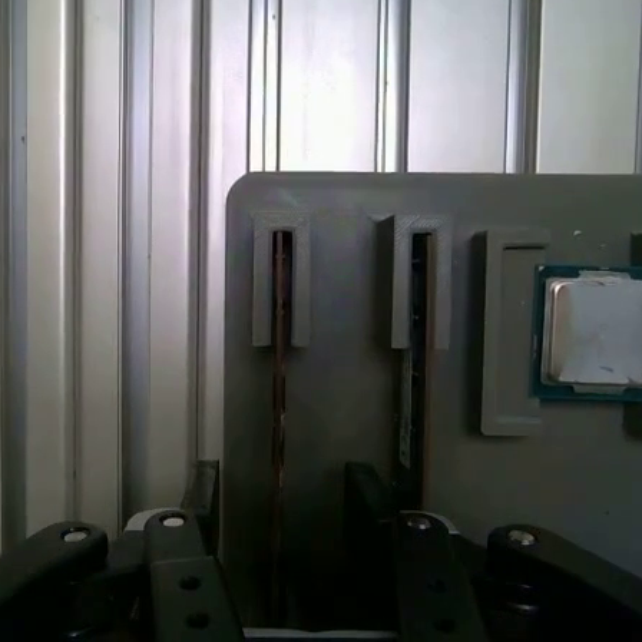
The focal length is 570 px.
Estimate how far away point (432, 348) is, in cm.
14.5
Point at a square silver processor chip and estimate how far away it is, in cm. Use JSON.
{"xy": [604, 315], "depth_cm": 15.3}
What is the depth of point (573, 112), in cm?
16.9
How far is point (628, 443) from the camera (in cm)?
16.7
